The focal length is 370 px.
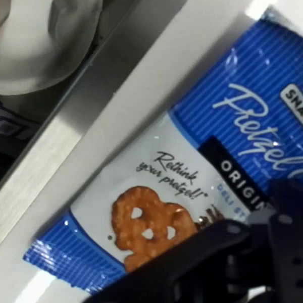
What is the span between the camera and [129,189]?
0.19 meters

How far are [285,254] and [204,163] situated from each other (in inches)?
3.20

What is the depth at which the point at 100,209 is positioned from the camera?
0.20 meters

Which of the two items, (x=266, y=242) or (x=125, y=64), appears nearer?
(x=266, y=242)

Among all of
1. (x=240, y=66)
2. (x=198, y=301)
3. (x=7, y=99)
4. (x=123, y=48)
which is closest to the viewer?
(x=198, y=301)

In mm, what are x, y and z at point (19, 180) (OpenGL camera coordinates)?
(-66, -15, -204)

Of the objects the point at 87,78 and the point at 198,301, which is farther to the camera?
the point at 87,78

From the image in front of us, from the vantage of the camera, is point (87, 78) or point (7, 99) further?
point (7, 99)

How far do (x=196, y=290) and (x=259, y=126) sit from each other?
85 millimetres

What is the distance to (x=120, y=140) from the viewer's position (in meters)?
0.20

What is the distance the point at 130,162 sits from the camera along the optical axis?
0.19 m

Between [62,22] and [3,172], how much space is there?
165 millimetres

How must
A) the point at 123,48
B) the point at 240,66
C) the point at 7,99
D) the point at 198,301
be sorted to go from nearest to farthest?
the point at 198,301 → the point at 240,66 → the point at 123,48 → the point at 7,99

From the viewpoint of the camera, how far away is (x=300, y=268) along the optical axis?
0.09 m

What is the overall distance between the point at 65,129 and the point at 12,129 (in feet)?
0.72

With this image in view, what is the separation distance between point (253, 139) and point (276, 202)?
1.40 inches

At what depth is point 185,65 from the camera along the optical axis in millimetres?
188

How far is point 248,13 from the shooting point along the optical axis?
0.18 metres

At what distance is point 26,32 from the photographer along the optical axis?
30.6cm

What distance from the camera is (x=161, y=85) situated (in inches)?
7.53

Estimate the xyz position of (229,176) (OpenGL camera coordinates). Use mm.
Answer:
(36, -11, -168)

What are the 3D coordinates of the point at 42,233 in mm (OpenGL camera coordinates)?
(-59, -45, -215)
